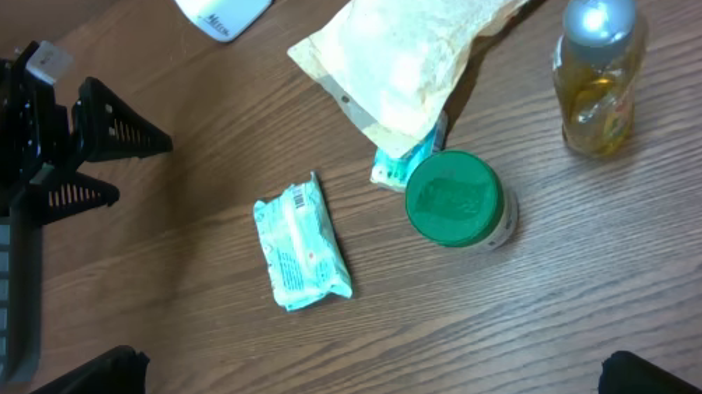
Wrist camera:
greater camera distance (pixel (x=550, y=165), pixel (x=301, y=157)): pixel (x=301, y=157)
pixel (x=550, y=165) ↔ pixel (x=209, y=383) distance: 40cm
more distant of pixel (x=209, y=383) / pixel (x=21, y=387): pixel (x=21, y=387)
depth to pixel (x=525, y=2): 37cm
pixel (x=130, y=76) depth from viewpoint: 64cm
